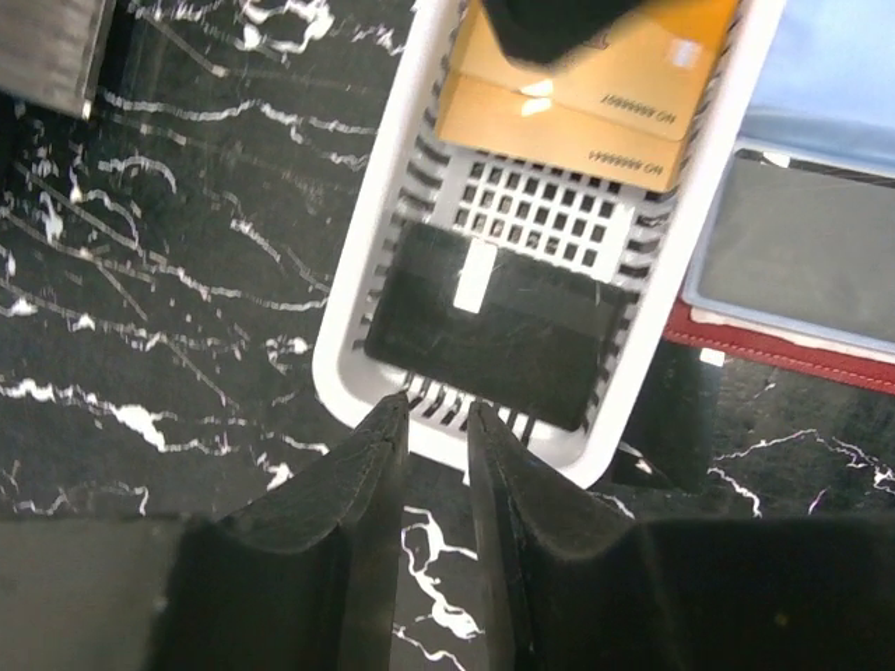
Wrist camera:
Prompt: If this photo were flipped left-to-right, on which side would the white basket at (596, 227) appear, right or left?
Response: Left.

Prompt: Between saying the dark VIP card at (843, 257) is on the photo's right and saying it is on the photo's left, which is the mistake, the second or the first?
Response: The second.

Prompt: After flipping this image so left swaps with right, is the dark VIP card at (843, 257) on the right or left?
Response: Left.

